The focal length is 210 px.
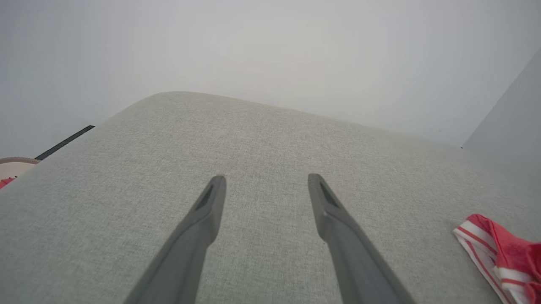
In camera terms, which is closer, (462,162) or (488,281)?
(488,281)

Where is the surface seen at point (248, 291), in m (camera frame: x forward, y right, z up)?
(0.155, -0.017, -0.111)

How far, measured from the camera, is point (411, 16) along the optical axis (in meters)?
0.449

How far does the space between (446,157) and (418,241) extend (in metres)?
0.186

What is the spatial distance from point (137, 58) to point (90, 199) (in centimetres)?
53.1

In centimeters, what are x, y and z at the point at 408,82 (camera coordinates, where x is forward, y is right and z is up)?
(52.9, 36.1, 16.6)

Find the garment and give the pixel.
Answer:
(506, 257)

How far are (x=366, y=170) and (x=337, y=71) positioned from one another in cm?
35.4

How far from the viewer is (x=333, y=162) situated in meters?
0.275

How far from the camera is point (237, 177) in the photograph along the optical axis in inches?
9.38

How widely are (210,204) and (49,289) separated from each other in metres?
0.170

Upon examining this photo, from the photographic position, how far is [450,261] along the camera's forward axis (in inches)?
7.14

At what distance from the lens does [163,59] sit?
58.0 cm

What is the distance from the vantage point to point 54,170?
0.231 metres

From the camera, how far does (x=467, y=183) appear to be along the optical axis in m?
0.261

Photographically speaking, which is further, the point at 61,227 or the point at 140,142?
the point at 140,142

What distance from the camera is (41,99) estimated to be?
0.688m

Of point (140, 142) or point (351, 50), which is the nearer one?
point (140, 142)
